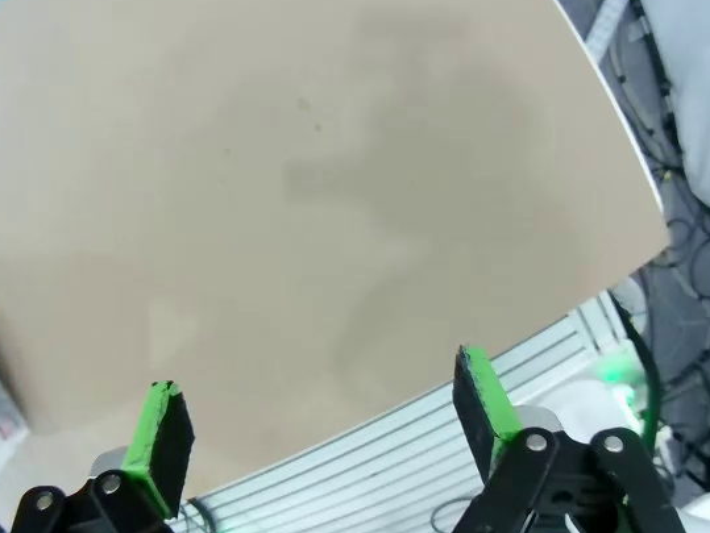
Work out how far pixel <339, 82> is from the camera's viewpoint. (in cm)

36.9

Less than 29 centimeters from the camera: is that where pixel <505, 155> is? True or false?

false

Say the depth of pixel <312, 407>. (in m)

0.483

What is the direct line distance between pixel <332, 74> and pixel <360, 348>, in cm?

25.2

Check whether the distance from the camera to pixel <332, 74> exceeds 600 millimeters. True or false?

false

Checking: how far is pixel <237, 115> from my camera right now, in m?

0.382

